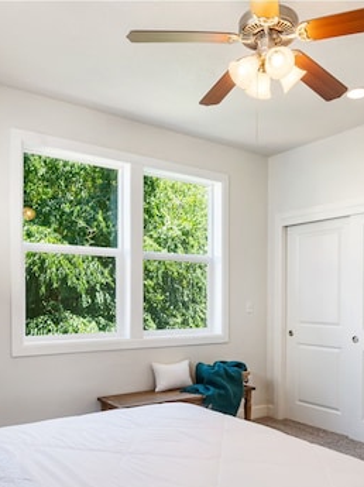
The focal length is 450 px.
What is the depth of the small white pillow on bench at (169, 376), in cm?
387.7
